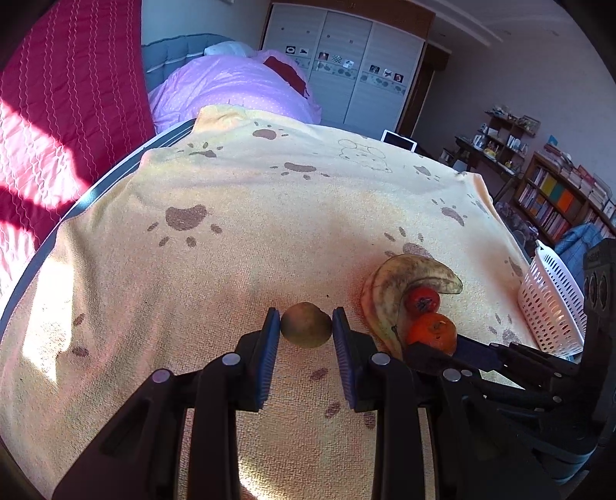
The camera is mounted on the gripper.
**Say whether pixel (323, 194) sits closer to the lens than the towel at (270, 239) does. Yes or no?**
no

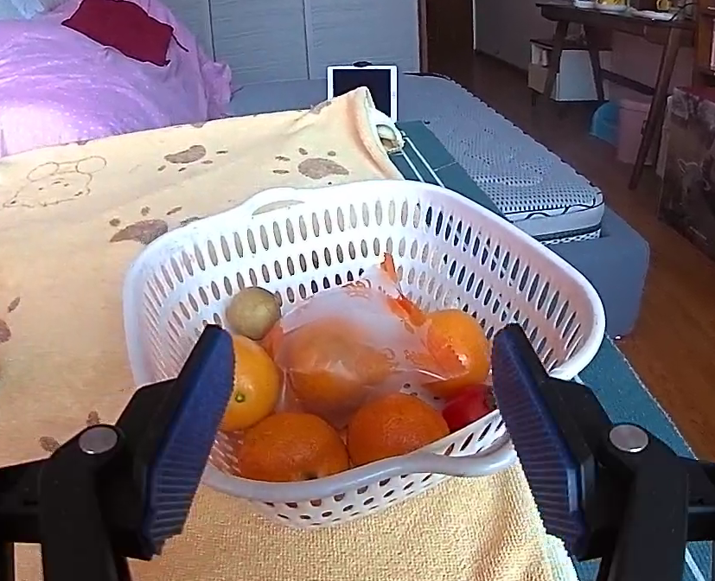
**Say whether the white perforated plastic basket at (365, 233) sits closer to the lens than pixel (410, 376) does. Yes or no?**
no

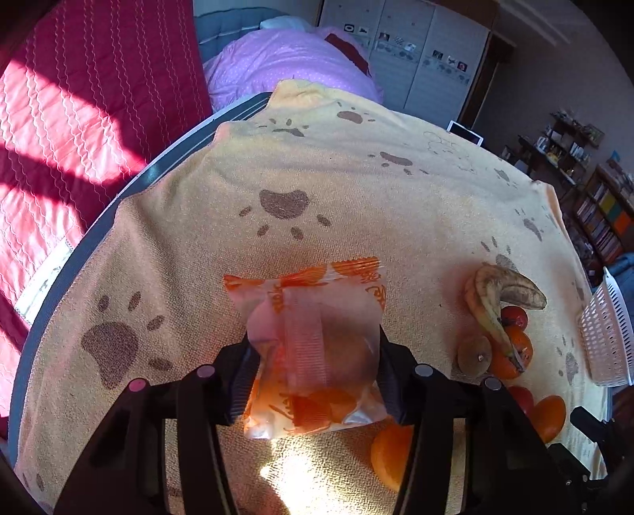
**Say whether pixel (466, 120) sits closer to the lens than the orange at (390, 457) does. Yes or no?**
no

